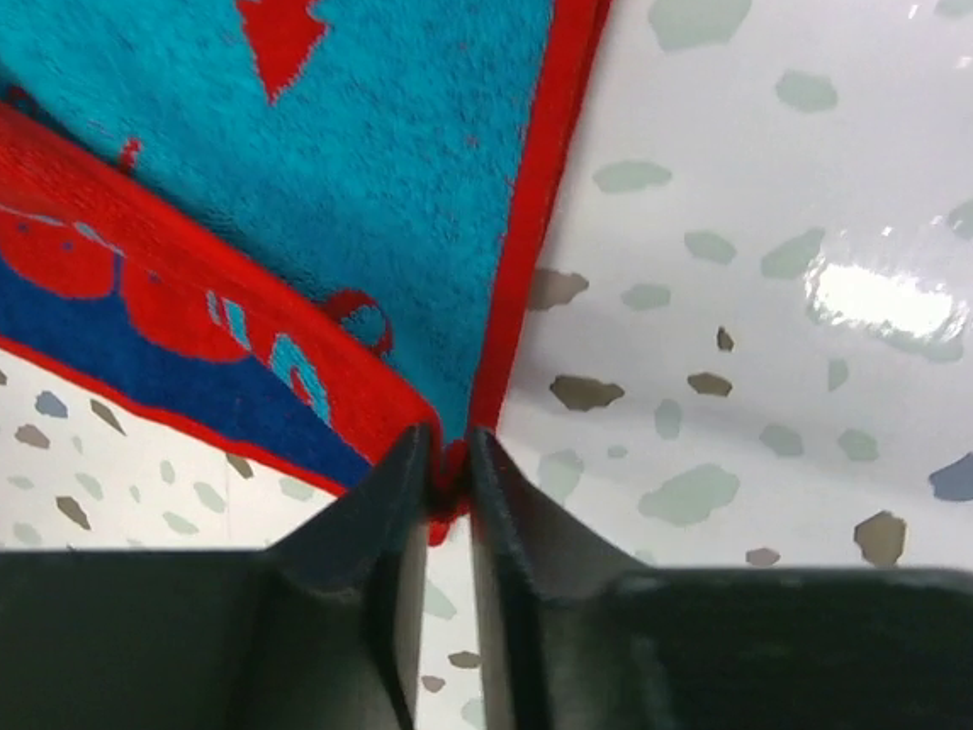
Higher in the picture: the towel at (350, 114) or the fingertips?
The towel at (350, 114).
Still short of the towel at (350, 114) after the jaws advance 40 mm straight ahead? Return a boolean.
True
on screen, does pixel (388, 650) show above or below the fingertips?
Below.
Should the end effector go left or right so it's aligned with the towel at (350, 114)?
Left.
